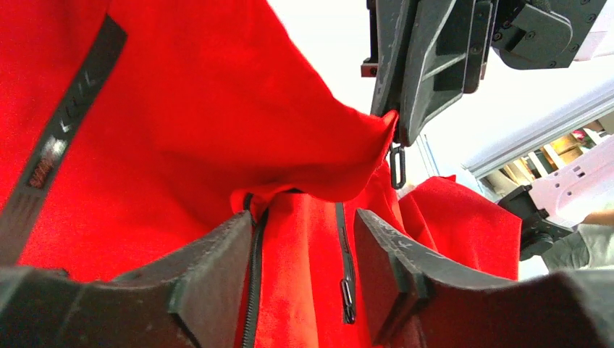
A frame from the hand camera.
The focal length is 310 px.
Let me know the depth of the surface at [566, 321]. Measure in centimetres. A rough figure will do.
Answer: 3
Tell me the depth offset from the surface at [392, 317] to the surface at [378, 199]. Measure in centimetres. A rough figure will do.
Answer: 31
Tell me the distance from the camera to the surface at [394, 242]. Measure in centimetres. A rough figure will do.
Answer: 10
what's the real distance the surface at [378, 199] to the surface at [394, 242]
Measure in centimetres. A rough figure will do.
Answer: 30
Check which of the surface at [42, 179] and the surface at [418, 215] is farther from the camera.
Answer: surface at [418, 215]
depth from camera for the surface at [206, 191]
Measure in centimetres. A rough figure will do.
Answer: 23
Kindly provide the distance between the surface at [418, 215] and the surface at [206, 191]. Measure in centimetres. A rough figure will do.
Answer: 30
